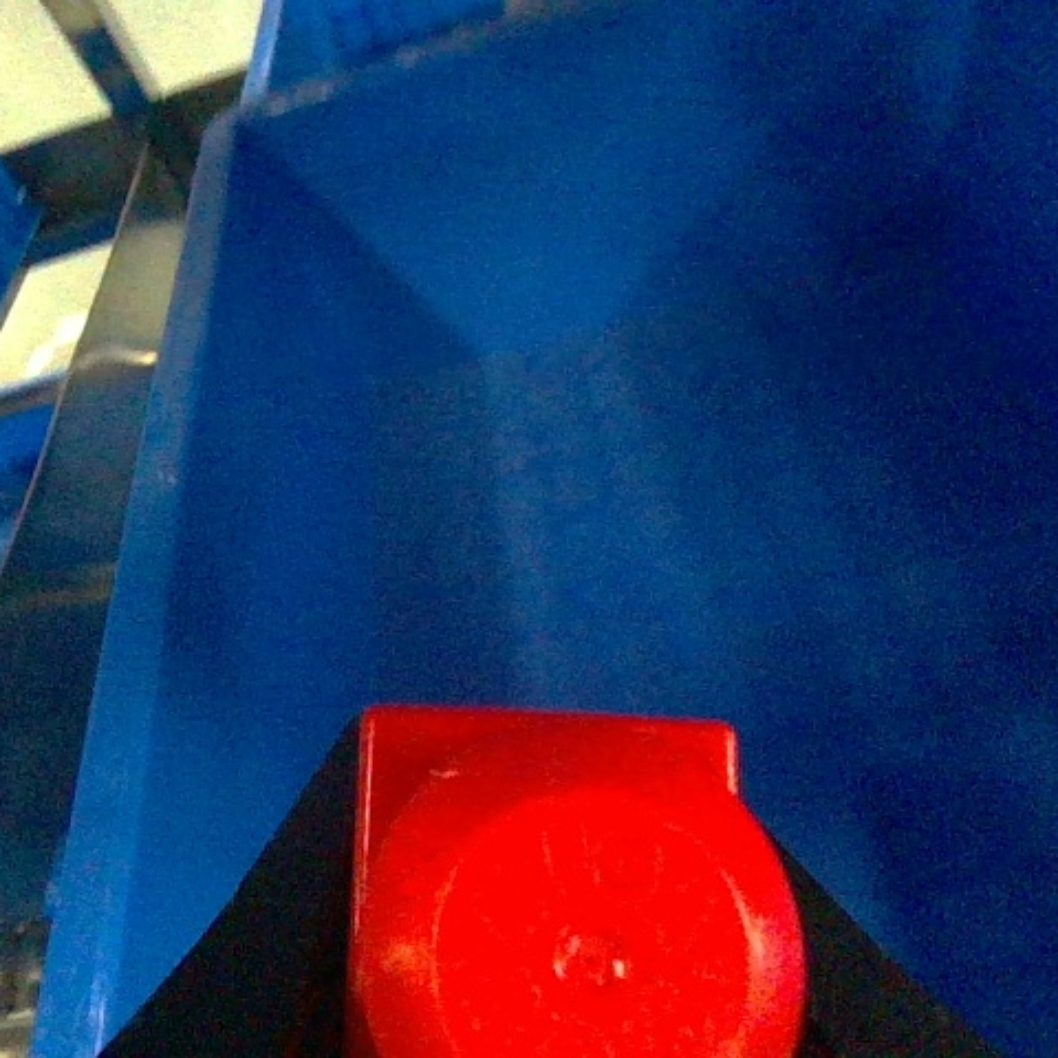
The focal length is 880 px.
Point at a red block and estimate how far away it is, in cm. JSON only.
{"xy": [565, 884], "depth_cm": 6.3}
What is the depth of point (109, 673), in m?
0.22
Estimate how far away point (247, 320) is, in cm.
33.4
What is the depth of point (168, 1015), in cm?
6.0
